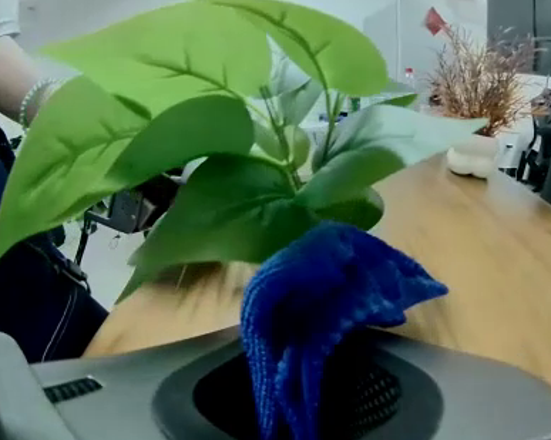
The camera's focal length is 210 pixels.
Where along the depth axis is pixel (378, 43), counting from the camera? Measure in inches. 46.0
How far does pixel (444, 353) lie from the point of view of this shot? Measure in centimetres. 5.6
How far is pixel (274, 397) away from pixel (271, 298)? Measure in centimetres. 4.2
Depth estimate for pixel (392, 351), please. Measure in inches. 2.6
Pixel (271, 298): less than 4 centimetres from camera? No
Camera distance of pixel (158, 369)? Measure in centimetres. 5.9
